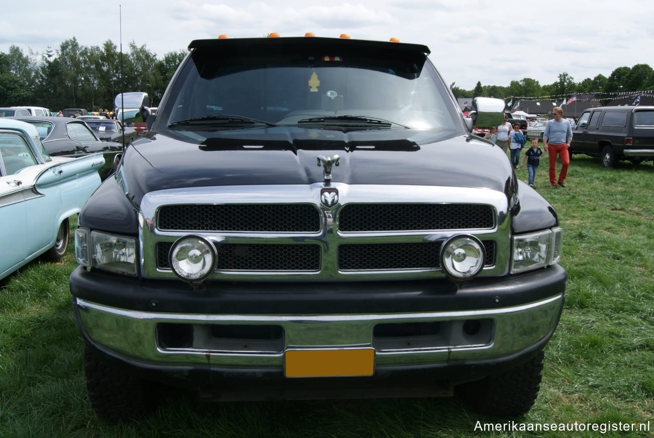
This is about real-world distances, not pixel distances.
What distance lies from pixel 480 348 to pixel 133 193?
159 cm

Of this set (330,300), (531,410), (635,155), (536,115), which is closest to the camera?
(330,300)

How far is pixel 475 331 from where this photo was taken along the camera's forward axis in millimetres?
2324

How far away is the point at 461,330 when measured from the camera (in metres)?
2.25

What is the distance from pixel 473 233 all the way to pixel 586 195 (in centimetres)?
1063

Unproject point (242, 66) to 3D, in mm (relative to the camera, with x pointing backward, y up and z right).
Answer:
(-3375, 963, -536)

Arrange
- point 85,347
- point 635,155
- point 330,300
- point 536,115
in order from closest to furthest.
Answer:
point 330,300
point 85,347
point 635,155
point 536,115

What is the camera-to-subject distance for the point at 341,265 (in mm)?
2162

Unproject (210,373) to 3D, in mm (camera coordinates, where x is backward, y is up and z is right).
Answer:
(-2146, -621, -469)

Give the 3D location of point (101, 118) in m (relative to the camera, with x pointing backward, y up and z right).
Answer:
(-31.39, 5.91, -13.26)

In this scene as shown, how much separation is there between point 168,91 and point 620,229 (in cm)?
722

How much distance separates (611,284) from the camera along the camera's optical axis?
201 inches

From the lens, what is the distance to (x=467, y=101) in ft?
124

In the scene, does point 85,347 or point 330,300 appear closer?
point 330,300

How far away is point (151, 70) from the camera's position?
16500 mm

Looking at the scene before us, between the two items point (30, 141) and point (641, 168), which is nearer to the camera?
point (30, 141)

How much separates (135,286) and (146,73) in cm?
1188

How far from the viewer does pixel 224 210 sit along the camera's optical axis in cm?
212

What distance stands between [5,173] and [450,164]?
4.15 metres

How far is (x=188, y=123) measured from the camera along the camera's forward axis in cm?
311

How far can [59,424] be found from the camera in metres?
2.77

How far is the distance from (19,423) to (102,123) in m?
21.0

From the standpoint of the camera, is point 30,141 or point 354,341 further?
point 30,141
